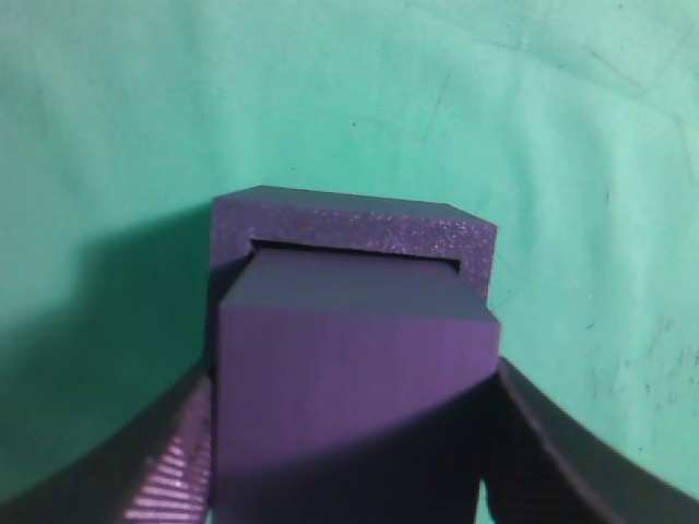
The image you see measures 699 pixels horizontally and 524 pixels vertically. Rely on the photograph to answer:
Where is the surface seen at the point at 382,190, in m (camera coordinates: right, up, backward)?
(0.014, 0.023, -0.235)

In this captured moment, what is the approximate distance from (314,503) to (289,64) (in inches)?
6.96

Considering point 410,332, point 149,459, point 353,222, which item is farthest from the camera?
point 353,222

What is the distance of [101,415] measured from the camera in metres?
0.243

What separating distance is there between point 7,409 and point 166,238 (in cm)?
10.8

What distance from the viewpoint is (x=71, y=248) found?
0.754 feet

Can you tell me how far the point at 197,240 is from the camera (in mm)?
229

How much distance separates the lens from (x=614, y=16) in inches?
9.14

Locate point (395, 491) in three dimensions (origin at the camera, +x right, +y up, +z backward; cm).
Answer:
(0.9, -5.0, -10.8)

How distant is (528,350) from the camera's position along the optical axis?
25.3cm

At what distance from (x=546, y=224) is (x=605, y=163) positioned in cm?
3.7

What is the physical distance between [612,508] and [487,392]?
0.040 m

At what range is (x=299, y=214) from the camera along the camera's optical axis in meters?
0.148

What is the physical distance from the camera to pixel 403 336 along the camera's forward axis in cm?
10.3

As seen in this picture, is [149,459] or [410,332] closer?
[149,459]

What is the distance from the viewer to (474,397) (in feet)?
0.344

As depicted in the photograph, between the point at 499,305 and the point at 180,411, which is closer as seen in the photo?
the point at 180,411

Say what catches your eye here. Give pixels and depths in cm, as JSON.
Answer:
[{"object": "matt cube block", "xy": [350, 372], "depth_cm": 10.4}]
